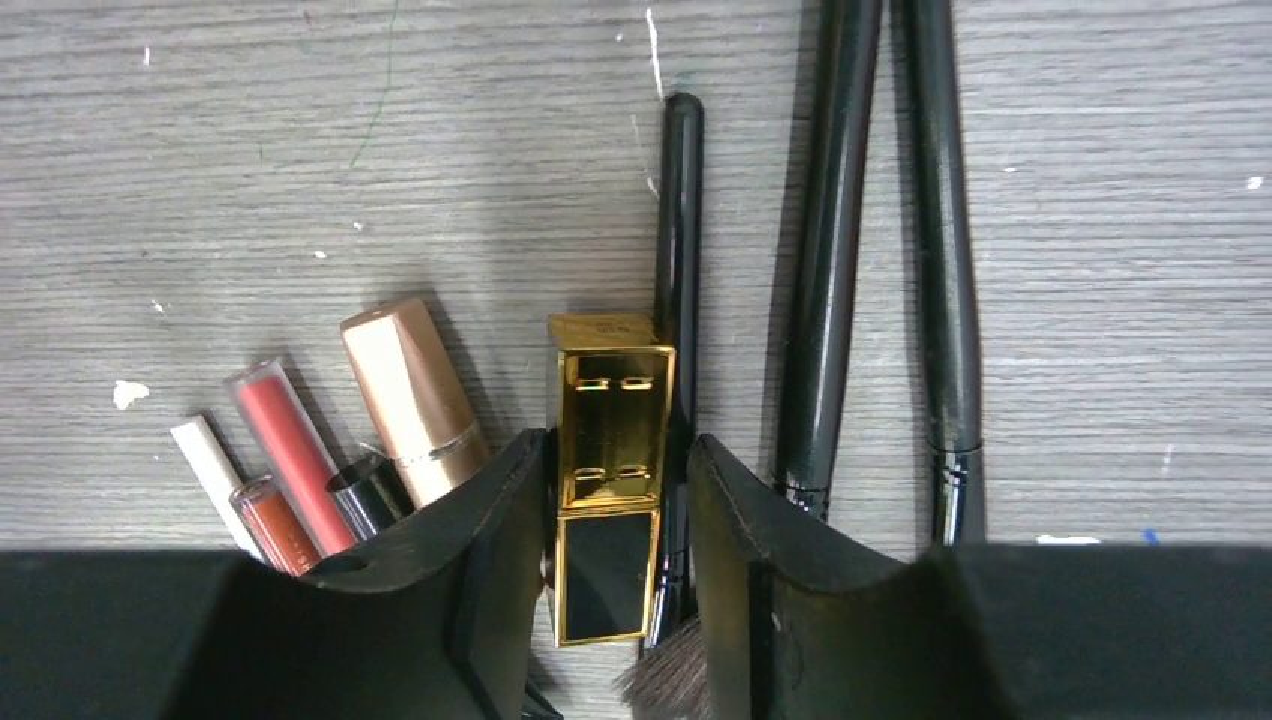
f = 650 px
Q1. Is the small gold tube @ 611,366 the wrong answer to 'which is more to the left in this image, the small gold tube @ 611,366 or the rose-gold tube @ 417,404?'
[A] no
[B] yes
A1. [B] yes

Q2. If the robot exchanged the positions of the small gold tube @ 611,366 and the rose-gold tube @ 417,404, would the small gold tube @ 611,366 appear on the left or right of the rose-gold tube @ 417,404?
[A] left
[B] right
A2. [A] left

